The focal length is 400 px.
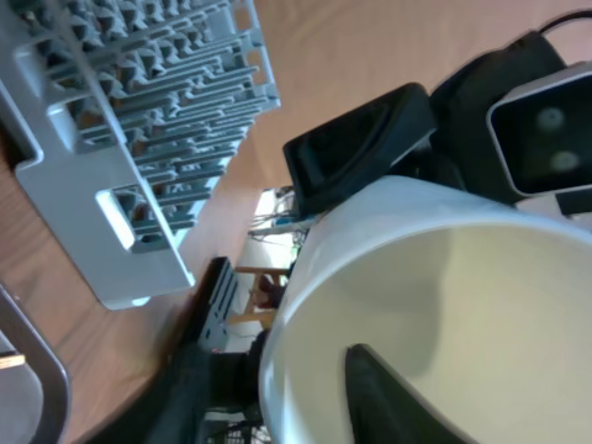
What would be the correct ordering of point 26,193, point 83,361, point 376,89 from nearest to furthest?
point 26,193
point 83,361
point 376,89

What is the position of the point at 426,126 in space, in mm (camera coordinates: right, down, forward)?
(52, -38, 163)

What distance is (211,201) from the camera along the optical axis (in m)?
0.651

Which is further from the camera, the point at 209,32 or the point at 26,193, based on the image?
the point at 209,32

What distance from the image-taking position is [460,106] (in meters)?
0.172

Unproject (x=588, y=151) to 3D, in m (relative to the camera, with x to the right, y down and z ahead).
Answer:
(0.107, -0.026, 0.151)

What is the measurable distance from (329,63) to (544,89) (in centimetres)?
69.5

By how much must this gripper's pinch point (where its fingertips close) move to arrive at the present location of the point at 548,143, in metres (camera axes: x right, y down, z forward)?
(0.102, -0.064, 0.062)

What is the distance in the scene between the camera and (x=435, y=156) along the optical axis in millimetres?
177

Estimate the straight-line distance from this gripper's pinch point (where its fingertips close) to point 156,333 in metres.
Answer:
0.408

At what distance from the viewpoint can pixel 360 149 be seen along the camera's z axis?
15.9 centimetres

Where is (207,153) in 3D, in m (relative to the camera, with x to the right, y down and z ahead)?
(-0.122, -0.094, 0.548)

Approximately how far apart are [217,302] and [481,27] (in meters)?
0.673

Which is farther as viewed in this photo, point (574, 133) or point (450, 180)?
point (450, 180)

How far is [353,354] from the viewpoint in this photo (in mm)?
88

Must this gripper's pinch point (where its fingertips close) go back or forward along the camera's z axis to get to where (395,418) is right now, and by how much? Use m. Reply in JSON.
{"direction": "back", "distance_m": 0.033}

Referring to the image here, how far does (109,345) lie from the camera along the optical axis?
15.04 inches

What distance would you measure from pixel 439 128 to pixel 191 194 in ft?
1.102

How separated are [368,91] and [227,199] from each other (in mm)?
363

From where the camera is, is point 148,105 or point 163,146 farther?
point 163,146

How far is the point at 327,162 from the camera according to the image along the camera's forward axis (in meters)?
0.169

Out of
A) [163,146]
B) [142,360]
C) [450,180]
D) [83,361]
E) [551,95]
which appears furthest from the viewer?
[163,146]

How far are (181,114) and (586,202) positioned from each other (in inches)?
19.10

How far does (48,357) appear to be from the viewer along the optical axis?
0.301 m

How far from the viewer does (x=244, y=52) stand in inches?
26.72

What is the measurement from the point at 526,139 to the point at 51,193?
1.060 feet

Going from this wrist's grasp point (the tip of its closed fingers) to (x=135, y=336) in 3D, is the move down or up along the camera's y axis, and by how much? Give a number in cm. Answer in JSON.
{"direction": "down", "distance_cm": 8.9}
